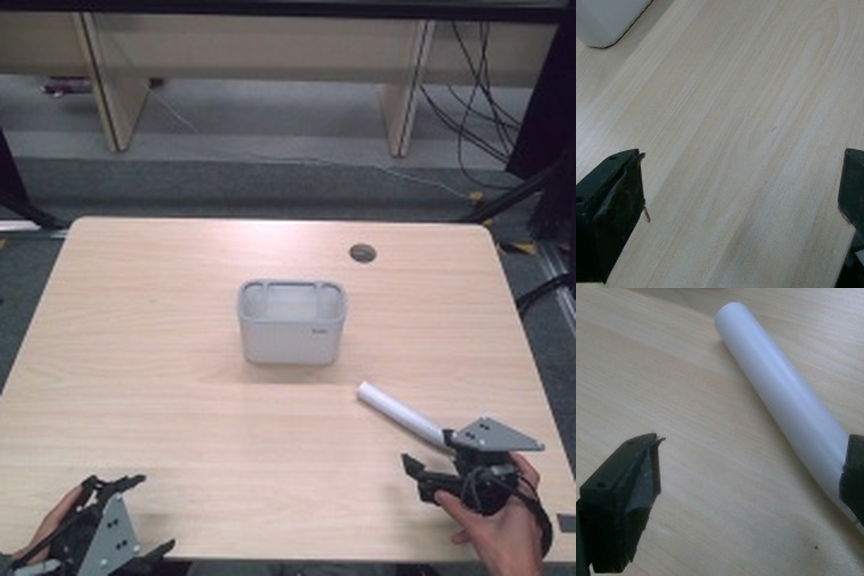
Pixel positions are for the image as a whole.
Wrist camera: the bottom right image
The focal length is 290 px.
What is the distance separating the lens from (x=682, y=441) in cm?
16.1

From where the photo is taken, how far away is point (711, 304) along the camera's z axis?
22.9cm

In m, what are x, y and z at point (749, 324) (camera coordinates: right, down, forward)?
(0.019, -0.067, 0.178)

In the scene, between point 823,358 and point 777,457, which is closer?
point 777,457

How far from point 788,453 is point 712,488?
0.144 feet

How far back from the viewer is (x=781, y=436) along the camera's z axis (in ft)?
0.522

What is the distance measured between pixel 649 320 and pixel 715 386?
8.8cm

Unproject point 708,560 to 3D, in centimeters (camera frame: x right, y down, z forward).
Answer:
(-0.5, 5.7, 12.7)

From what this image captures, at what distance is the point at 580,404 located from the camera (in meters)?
0.181

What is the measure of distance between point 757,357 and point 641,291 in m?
0.143

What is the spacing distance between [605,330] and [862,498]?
211 mm

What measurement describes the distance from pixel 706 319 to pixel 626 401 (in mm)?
91

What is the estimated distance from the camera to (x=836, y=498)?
130 mm

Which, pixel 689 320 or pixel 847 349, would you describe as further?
pixel 689 320

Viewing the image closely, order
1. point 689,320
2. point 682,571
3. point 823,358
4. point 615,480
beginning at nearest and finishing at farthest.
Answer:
point 615,480 < point 682,571 < point 823,358 < point 689,320

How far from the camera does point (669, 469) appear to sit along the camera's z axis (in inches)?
6.01

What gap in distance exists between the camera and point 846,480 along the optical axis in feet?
0.297

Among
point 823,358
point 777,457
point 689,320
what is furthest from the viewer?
point 689,320

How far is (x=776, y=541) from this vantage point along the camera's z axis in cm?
12.9

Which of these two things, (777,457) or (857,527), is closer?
(857,527)

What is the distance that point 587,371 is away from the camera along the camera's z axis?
0.646ft

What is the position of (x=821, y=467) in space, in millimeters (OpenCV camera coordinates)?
(47, 16, 132)

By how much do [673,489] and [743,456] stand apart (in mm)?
40
